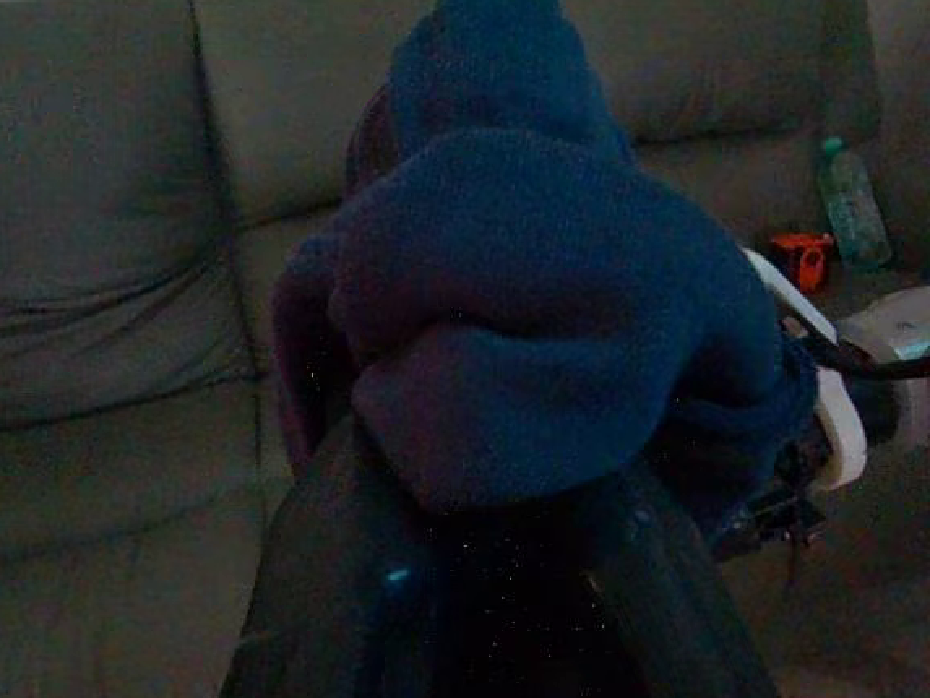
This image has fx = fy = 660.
Query: The bottle seen at (849, 200): how long?
Result: 235 mm
Query: Measure how far the navy cloth seen at (528, 314) and the bottle seen at (849, 200) are from each other.
Result: 1313 mm
Query: Which is closer to where the photo was taken from, the bottle seen at (849, 200) or the navy cloth seen at (528, 314)?
Result: the navy cloth
